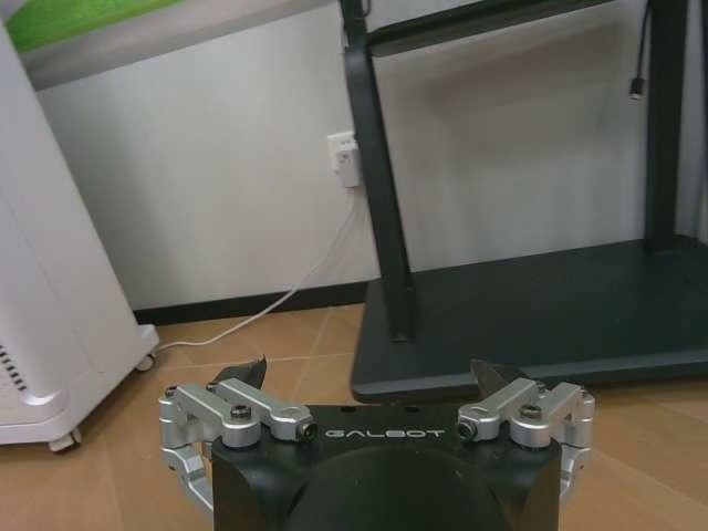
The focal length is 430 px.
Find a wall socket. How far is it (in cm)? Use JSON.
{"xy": [343, 144], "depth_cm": 97.8}
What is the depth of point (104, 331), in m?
0.893
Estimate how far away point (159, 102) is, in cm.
102.1
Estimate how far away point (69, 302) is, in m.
0.818
